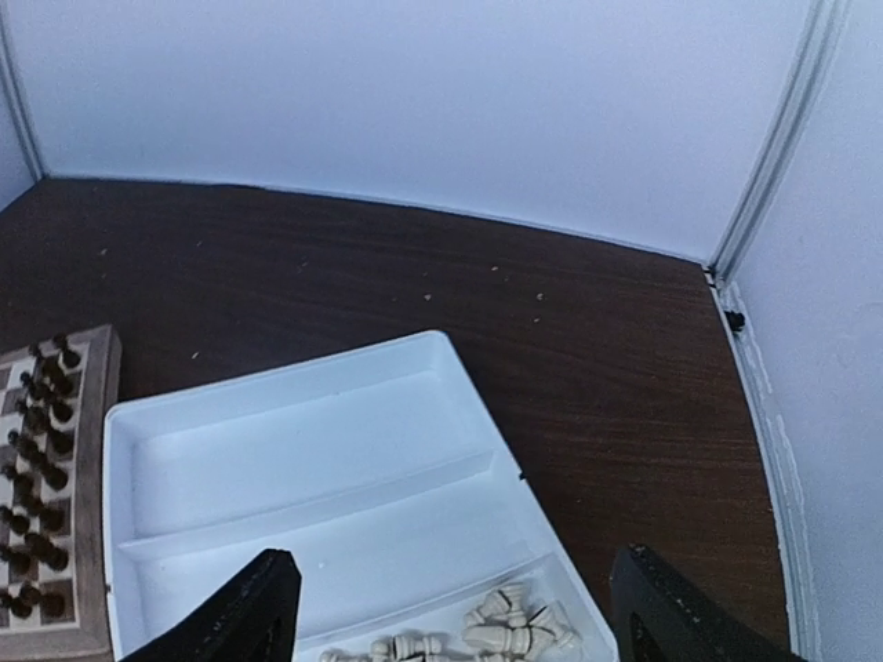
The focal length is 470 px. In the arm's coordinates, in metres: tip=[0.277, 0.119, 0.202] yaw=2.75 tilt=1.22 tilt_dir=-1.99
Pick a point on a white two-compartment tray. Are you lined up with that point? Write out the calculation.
White two-compartment tray: pixel (363, 461)
Spot straight below the gripper: (432, 659)
Error right in the image ≈ -0.051 m
Error up in the image ≈ 0.137 m
Image right, in the arm's axes = (cos(yaw), sin(yaw)) = (cos(2.75), sin(2.75)) = (-0.924, 0.382)
Image up, in the arm's axes = (-sin(yaw), cos(yaw)) = (-0.382, -0.924)
Move = error right × image right + error up × image up = -0.051 × (-0.924, 0.382) + 0.137 × (-0.382, -0.924) = (-0.005, -0.146) m
New position = tip + move = (0.277, 0.119) + (-0.005, -0.146) = (0.272, -0.027) m
Distance to move = √((-0.005)² + (-0.146)²) = 0.146 m
Lined up (within 0.02 m)? 0.146 ≥ 0.02, so no
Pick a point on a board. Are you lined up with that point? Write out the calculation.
Board: pixel (93, 382)
Spot straight below the gripper: (432, 659)
Error right in the image ≈ -0.290 m
Error up in the image ≈ 0.165 m
Image right, in the arm's axes = (cos(yaw), sin(yaw)) = (cos(2.75), sin(2.75)) = (-0.924, 0.382)
Image up, in the arm's axes = (-sin(yaw), cos(yaw)) = (-0.382, -0.924)
Move = error right × image right + error up × image up = -0.290 × (-0.924, 0.382) + 0.165 × (-0.382, -0.924) = (0.205, -0.263) m
New position = tip + move = (0.277, 0.119) + (0.205, -0.263) = (0.482, -0.144) m
Distance to move = √(0.205² + (-0.263)²) = 0.333 m
Lined up (within 0.02 m)? 0.333 ≥ 0.02, so no
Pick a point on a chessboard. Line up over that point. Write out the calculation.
Chessboard: pixel (60, 382)
Spot straight below the gripper: (432, 659)
Error right in the image ≈ -0.310 m
Error up in the image ≈ 0.149 m
Image right, in the arm's axes = (cos(yaw), sin(yaw)) = (cos(2.75), sin(2.75)) = (-0.924, 0.382)
Image up, in the arm's axes = (-sin(yaw), cos(yaw)) = (-0.382, -0.924)
Move = error right × image right + error up × image up = -0.310 × (-0.924, 0.382) + 0.149 × (-0.382, -0.924) = (0.230, -0.256) m
New position = tip + move = (0.277, 0.119) + (0.230, -0.256) = (0.507, -0.137) m
Distance to move = √(0.230² + (-0.256)²) = 0.344 m
Already lined up (within 0.02 m)? 0.344 ≥ 0.02, so no
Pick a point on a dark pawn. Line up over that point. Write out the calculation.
Dark pawn: pixel (69, 357)
Spot straight below the gripper: (432, 659)
Error right in the image ≈ -0.321 m
Error up in the image ≈ 0.179 m
Image right, in the arm's axes = (cos(yaw), sin(yaw)) = (cos(2.75), sin(2.75)) = (-0.924, 0.382)
Image up, in the arm's axes = (-sin(yaw), cos(yaw)) = (-0.382, -0.924)
Move = error right × image right + error up × image up = -0.321 × (-0.924, 0.382) + 0.179 × (-0.382, -0.924) = (0.228, -0.288) m
New position = tip + move = (0.277, 0.119) + (0.228, -0.288) = (0.505, -0.169) m
Distance to move = √(0.228² + (-0.288)²) = 0.367 m
Already lined up (within 0.02 m)? 0.367 ≥ 0.02, so no
